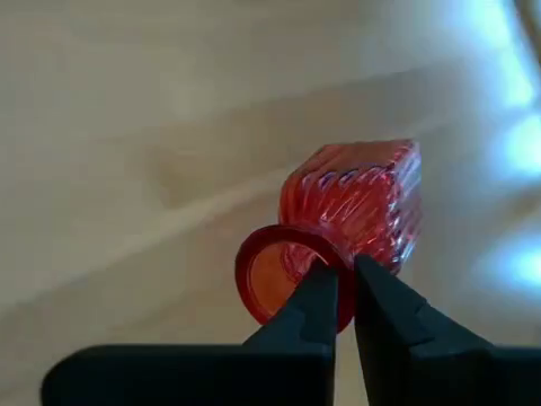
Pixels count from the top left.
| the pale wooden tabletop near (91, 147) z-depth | 19.0 cm. |
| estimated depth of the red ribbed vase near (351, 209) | 13.2 cm. |
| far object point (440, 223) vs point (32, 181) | Point (440, 223). |
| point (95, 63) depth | 19.9 cm. |
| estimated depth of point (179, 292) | 19.5 cm. |
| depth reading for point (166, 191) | 20.2 cm. |
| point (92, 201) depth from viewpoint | 18.5 cm. |
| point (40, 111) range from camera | 18.2 cm. |
